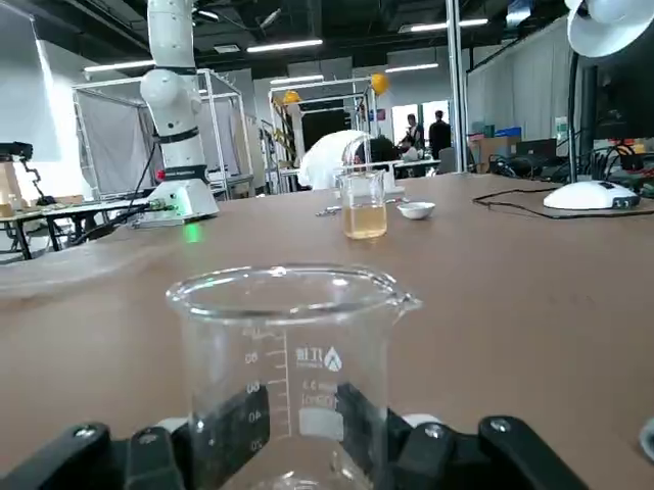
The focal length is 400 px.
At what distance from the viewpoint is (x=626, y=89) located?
3.836 feet

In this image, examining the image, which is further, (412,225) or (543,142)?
(543,142)

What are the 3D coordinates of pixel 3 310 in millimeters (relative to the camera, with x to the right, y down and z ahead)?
(-373, 74, 452)

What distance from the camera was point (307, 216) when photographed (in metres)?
0.954

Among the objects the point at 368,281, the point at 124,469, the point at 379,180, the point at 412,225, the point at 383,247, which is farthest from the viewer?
the point at 412,225

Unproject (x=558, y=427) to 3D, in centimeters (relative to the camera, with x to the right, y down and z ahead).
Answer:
(10.4, 8.1, 17.7)

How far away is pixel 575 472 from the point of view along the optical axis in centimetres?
15.3

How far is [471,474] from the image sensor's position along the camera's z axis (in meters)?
0.107

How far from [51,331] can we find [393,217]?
0.588m

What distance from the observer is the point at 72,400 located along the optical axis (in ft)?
0.803

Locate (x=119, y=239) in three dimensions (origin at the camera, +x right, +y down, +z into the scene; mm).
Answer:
(-496, -17, 932)

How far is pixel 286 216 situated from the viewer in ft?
3.268

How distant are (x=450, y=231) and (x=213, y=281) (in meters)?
0.513

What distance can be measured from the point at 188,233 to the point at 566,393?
833 millimetres

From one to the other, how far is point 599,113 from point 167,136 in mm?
1354

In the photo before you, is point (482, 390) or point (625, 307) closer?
point (482, 390)

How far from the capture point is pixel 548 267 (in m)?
0.390

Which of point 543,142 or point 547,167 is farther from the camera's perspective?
point 543,142

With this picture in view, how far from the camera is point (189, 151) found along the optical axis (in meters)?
1.077

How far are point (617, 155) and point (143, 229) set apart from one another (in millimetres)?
1202

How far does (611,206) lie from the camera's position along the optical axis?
630 mm

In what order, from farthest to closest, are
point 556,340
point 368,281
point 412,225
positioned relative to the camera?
1. point 412,225
2. point 556,340
3. point 368,281

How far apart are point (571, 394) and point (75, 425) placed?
0.873 feet
